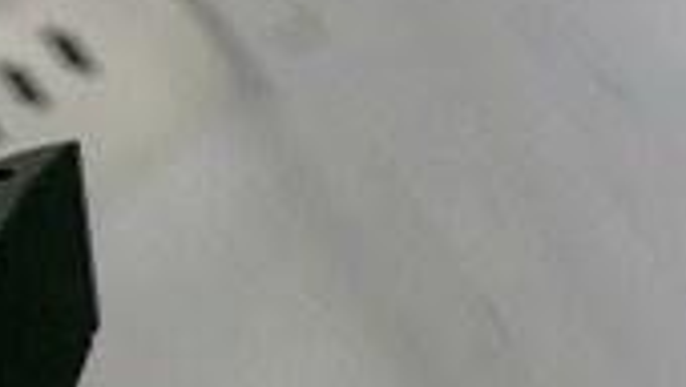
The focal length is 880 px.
Estimate how far from the lens the spot at pixel (550, 199) is. In centimetres, please. Digits only.
25.1
How far is the spot at pixel (340, 50) to the spot at pixel (26, 147), in centimetres? Digits only.
8.9
Please give distance of the spot at pixel (82, 122) from the spot at pixel (151, 126). In centimetres, please. Digits only.
3.1
Next, the distance between the spot at pixel (550, 199) and the spot at pixel (143, 78). In centimetres, please. Digits only.
11.8
How far is the spot at pixel (82, 122) from me, looking through this camera, in centimetres? Digits only.
21.2
What depth does the camera see the spot at pixel (26, 122) at, in centimetres? Digits only.
21.1
What's the distance from my viewpoint to the spot at pixel (143, 78), in centimetres? Digits only.
21.5
